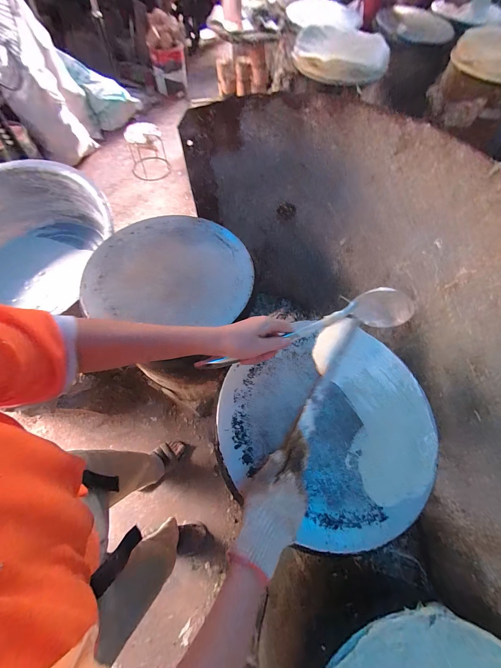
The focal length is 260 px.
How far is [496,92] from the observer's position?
1.070 m

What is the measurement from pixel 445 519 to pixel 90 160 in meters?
2.796

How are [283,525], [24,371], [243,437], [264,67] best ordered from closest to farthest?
1. [24,371]
2. [283,525]
3. [243,437]
4. [264,67]

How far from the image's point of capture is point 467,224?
635 mm

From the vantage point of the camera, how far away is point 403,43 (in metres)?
1.167

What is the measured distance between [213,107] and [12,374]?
0.719m

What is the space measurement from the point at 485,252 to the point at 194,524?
4.294 feet

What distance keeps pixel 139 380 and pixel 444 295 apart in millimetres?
1265

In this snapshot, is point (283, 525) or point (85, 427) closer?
point (283, 525)

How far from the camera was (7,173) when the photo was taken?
2.620 feet

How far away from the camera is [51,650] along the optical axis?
184mm

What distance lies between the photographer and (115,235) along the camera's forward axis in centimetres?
63.6

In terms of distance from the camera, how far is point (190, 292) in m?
0.573

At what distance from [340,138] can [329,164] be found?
8.5 centimetres

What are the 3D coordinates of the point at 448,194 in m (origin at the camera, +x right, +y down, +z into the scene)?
(0.482, -0.341, 0.646)

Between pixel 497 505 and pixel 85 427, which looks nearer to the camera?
pixel 497 505

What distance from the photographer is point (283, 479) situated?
34.7cm

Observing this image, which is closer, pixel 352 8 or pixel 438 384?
pixel 438 384

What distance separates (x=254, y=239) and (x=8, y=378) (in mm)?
1010

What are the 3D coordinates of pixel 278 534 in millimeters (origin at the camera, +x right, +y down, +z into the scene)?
(33, 238, 314)

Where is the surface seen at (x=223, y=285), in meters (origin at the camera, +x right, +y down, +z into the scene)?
(-0.059, -0.108, 0.584)

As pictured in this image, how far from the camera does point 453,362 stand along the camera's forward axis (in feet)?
2.102

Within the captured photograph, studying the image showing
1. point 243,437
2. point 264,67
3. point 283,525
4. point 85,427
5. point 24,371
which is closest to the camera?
point 24,371
